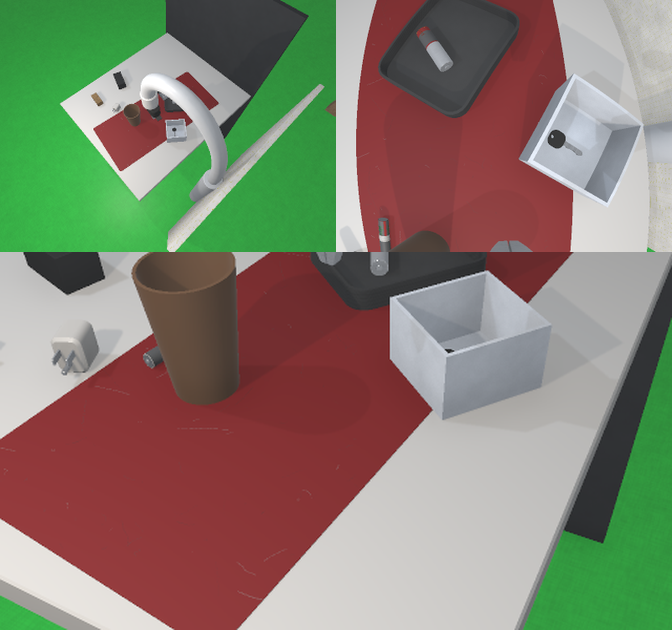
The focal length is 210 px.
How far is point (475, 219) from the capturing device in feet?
0.734

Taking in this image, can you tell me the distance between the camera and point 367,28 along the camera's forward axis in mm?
248

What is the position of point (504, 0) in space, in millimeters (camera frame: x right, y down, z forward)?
(2, -181, 262)

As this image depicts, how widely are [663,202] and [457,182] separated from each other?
513 millimetres

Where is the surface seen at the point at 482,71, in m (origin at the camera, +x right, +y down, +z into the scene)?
(-0.026, -0.065, 0.243)

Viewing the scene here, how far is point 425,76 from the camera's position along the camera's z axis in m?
0.238

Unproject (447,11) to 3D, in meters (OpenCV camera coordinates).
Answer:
(-0.075, -0.161, 0.252)

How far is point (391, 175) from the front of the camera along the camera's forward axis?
22.4 cm

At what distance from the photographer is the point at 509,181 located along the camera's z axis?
23.2 cm

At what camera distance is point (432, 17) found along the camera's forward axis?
0.820ft

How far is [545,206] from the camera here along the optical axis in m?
0.230

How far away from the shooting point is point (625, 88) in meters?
0.256

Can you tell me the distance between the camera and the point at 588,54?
259 millimetres
